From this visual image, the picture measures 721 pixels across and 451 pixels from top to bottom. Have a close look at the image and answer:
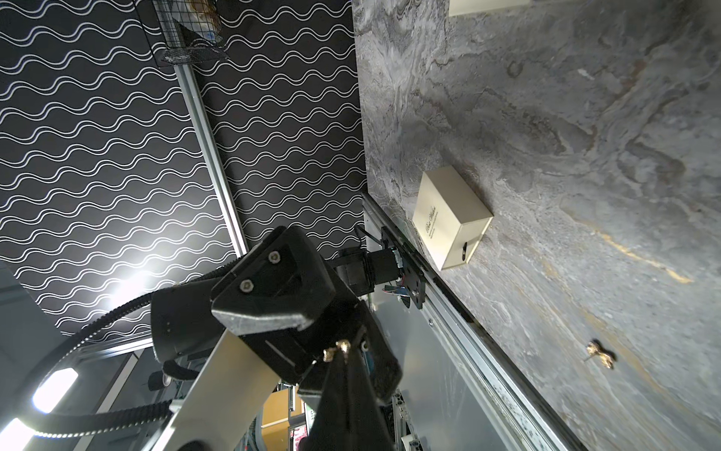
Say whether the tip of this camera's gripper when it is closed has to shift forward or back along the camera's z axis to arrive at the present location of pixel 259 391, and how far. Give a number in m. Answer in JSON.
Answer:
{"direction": "forward", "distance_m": 0.063}

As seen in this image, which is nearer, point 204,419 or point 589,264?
point 204,419

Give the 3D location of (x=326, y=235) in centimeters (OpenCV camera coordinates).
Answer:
(-7.6, 4.5, 80.8)

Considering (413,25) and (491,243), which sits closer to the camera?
(491,243)

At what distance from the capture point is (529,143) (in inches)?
7.43

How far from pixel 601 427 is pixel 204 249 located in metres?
0.813

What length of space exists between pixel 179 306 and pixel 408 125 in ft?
1.153

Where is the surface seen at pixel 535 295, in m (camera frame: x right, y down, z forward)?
(0.155, 0.059, 0.210)

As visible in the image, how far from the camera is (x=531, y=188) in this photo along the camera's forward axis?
0.195 metres

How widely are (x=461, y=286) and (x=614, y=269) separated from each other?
0.180 metres

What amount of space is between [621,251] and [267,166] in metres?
0.679

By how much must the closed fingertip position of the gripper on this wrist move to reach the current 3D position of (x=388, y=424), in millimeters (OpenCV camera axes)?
(127, 574, 731)

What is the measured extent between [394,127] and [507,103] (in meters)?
0.247

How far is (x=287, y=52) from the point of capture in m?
0.606

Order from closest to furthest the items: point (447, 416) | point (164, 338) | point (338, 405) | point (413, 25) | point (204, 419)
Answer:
point (338, 405)
point (204, 419)
point (164, 338)
point (413, 25)
point (447, 416)

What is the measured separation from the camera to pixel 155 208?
656 millimetres

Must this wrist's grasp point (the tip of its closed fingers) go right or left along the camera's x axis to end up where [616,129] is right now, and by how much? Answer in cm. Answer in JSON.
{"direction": "right", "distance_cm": 14.4}

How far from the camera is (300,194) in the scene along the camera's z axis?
2.421ft

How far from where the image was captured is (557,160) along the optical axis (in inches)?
6.72

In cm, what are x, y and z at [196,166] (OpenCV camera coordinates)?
(-39.0, -12.8, 64.3)

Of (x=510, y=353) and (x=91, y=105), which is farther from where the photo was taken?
(x=91, y=105)

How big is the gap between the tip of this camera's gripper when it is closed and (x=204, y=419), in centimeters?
9.6

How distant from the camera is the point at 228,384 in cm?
14.4

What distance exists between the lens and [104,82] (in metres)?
0.543

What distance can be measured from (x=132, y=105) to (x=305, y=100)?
38.8 cm

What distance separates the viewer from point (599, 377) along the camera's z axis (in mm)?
171

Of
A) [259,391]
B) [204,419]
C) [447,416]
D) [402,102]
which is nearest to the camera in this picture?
[204,419]
